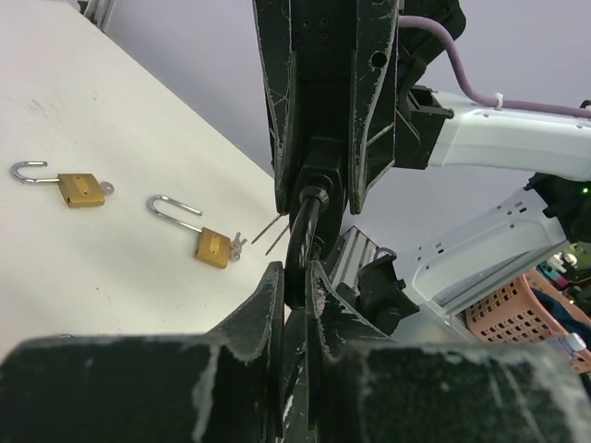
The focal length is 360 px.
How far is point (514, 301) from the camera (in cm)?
77.1
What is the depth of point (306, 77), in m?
0.211
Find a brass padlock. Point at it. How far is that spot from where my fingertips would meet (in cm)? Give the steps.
Where the fingertips would meet: at (295, 267), depth ≈ 14.9 cm
Brass padlock: at (216, 249), depth ≈ 50.6 cm
Forward = object depth − fingertip depth = 50.6 − 14.9 = 35.7 cm
Right of the fingertips ≈ -11.6 cm
Down from the fingertips ≈ 2.1 cm
Distance = √(forward² + right² + down²) = √(35.7² + (-11.6)² + 2.1²) = 37.6 cm
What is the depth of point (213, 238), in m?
0.515
